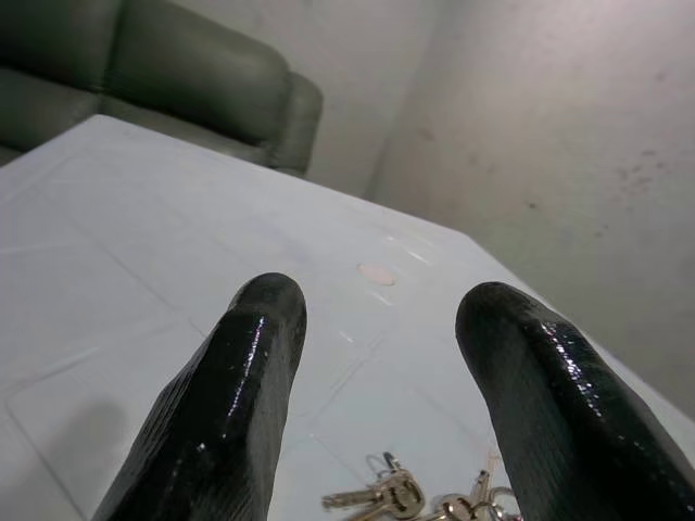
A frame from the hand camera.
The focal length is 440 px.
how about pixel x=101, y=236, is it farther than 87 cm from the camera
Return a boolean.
false
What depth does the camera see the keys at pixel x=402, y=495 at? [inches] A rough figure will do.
About 9 in from the camera.
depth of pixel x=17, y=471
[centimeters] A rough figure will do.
It's about 17 cm away.
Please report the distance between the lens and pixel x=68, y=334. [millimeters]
239 mm or so.
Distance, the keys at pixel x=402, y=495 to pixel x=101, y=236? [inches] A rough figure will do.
Roughly 12 in.
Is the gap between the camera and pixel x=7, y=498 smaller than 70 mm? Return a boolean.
false
